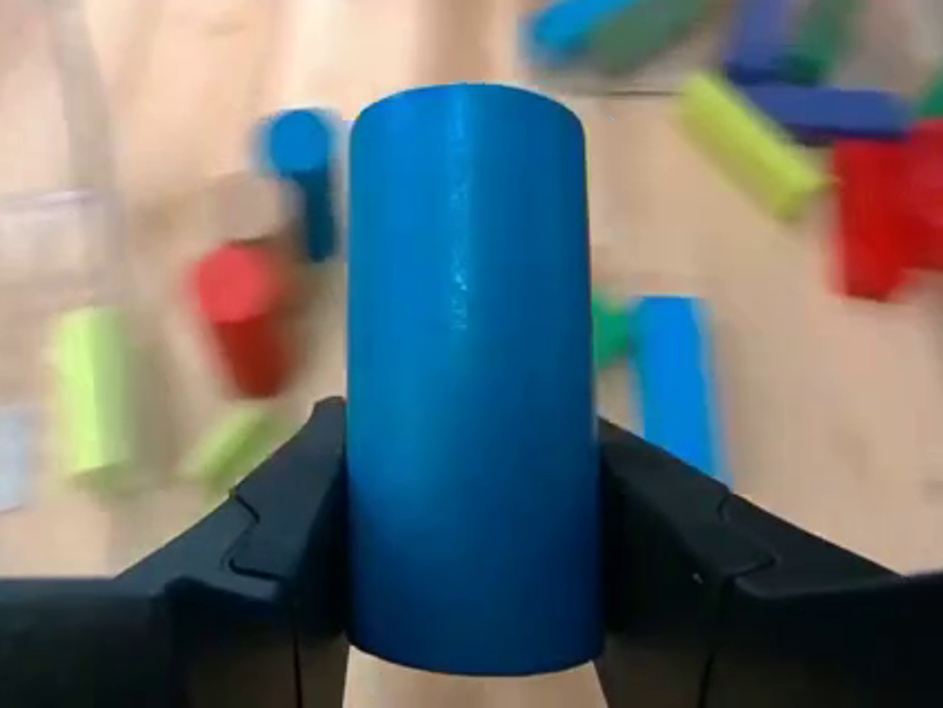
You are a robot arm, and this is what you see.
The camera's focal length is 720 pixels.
(1) Give me the longest visible dimension of the yellow-green bar at (750, 148). A rough figure will do.
Solution: about 76 mm
(2) Looking at this photo, what's the depth of the blue cylinder at (474, 453)? A rough figure will do.
Solution: about 76 mm
(3) Next, the distance between the blue cylinder at (474, 453) and the yellow-green bar at (750, 148). A rough figure will do.
Solution: about 294 mm
(4) distance camera the yellow-green bar at (750, 148)
A rough figure will do.
Solution: about 314 mm
